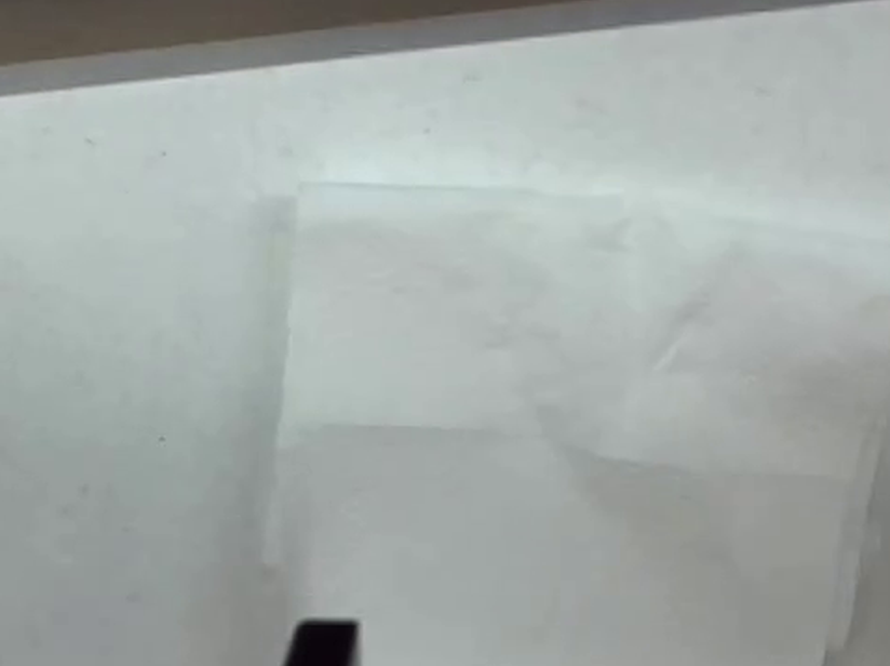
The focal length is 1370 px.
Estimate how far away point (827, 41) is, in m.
0.430
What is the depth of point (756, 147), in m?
0.449
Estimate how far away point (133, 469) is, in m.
0.519
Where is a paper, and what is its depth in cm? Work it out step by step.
Pixel: (591, 374)
Edge pixels: (279, 430), (861, 503)
Size in the image = sqrt((861 - 279)^2 + (503 - 430)^2) = 587 px
True size: about 21.9 cm
Depth = focal length * true size / size in the image = 1370 * 21.9 / 587 = 51.1 cm
